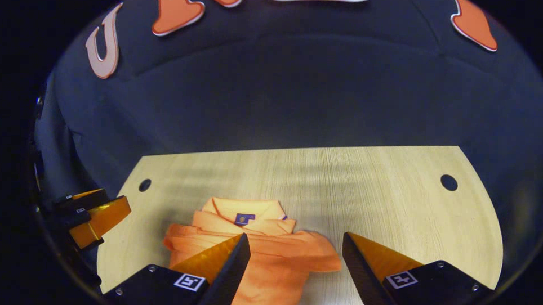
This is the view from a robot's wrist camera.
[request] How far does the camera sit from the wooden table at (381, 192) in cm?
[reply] 31.9 centimeters, roughly.
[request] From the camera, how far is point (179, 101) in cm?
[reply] It's 37.1 centimeters away.
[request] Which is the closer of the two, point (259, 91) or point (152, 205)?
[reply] Pretty sure it's point (259, 91).
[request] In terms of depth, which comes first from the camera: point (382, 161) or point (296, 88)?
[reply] The nearer one is point (296, 88).
